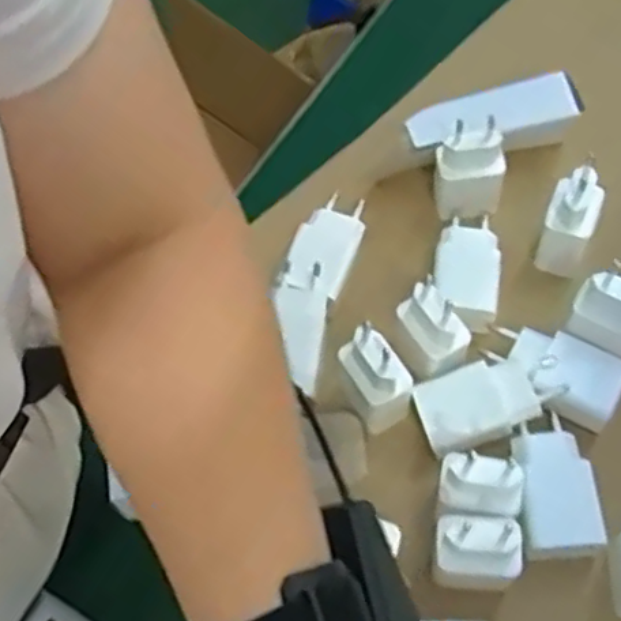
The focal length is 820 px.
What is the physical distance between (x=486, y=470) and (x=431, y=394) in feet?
0.216

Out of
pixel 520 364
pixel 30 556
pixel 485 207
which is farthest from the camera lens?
pixel 485 207

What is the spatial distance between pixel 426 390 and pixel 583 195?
138 mm

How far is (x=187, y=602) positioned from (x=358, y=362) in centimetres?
17.2

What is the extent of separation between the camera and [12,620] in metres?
0.360

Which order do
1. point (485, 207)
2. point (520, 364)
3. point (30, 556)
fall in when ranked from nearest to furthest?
point (30, 556) < point (520, 364) < point (485, 207)

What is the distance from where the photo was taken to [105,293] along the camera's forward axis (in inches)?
11.20

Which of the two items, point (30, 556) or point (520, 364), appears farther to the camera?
point (520, 364)

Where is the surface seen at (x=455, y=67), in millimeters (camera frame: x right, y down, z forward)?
(141, -234, 795)

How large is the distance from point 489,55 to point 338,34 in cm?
51.7

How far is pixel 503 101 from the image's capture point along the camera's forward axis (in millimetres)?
527

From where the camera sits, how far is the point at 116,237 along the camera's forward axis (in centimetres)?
27.9

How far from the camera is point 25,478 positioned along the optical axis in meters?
0.349

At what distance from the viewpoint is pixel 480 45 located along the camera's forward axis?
0.769 metres

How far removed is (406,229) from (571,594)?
236 mm

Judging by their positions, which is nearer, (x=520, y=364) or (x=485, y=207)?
(x=520, y=364)

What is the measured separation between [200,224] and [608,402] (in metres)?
0.261

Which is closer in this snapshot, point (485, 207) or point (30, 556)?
point (30, 556)

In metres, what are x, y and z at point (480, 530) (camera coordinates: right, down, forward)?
(0.077, 0.100, 0.368)

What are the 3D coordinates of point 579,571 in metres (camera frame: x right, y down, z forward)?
(0.143, 0.138, 0.427)

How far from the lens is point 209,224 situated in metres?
0.288

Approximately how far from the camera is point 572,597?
42.8 centimetres

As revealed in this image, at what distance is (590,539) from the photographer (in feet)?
1.320
